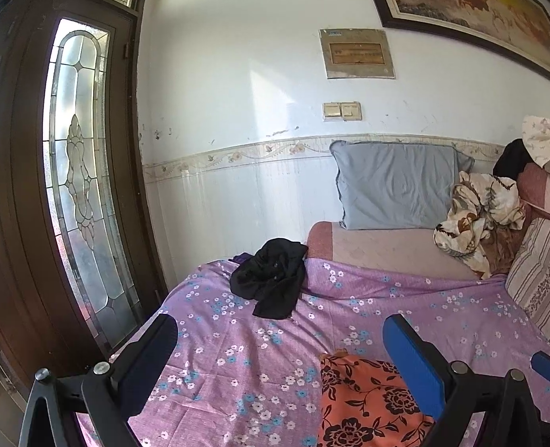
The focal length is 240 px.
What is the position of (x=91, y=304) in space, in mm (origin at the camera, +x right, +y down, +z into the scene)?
(-793, 325, 783)

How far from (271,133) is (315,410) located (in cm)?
105.9

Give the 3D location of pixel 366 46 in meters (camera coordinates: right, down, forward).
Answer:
(0.425, -0.858, 0.879)

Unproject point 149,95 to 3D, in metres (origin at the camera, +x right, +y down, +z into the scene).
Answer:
(-0.726, -0.759, 1.143)

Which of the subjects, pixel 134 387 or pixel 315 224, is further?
pixel 315 224

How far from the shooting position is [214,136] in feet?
3.712

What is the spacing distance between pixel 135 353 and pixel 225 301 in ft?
2.647

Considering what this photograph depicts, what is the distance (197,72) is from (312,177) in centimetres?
83.1

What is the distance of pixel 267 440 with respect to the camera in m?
0.312

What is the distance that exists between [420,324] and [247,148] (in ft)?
3.305

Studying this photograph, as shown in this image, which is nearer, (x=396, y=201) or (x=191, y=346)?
(x=191, y=346)

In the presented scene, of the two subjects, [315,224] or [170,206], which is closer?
[315,224]

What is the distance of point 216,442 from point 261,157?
107.2 cm

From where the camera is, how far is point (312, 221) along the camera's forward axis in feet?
3.675

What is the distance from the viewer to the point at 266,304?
76.3 centimetres

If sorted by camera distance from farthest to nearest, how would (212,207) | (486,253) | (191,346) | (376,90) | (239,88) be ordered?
(212,207)
(239,88)
(376,90)
(486,253)
(191,346)

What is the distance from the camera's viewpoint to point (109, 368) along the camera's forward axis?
58mm

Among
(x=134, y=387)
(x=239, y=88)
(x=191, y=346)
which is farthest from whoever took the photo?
(x=239, y=88)

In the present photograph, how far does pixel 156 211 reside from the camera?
125.7 centimetres

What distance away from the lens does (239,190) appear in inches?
46.00

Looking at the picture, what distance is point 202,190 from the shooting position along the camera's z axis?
1.211 meters

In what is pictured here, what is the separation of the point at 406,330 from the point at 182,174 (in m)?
1.286

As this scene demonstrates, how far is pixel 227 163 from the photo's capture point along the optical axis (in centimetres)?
114.9
